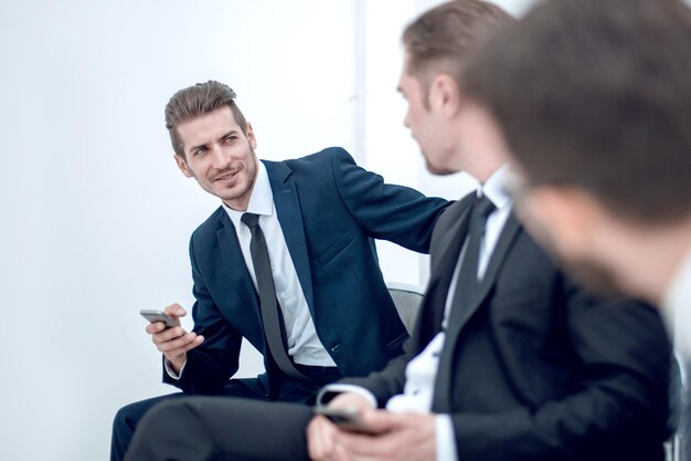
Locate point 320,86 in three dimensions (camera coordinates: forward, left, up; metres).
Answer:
(3.22, 0.10, 0.58)

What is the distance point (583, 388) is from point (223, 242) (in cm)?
138

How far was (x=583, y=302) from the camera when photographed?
1.22m

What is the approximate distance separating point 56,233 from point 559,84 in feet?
8.17

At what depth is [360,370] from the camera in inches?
86.6

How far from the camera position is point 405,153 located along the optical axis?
327 cm

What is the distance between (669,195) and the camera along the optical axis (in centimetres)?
63

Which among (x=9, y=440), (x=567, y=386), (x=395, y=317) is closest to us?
(x=567, y=386)

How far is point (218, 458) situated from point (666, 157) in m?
0.99

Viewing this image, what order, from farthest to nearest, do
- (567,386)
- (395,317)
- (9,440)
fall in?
(9,440) > (395,317) > (567,386)

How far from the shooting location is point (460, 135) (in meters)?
1.44

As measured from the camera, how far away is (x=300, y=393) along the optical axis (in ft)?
7.35

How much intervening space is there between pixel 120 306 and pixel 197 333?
2.09 feet

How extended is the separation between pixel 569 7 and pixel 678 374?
95 cm

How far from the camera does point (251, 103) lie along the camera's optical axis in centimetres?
312

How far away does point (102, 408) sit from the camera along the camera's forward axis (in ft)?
9.70

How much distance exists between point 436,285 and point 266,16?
1908 millimetres

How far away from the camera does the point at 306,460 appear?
139 centimetres

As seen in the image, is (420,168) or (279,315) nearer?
(279,315)

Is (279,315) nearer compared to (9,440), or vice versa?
(279,315)

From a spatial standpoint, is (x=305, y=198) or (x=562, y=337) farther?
(x=305, y=198)

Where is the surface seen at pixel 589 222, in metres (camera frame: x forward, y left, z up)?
(0.66, -0.20, 0.01)

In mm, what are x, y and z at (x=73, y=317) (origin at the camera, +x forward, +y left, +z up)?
(2865, 974, -312)
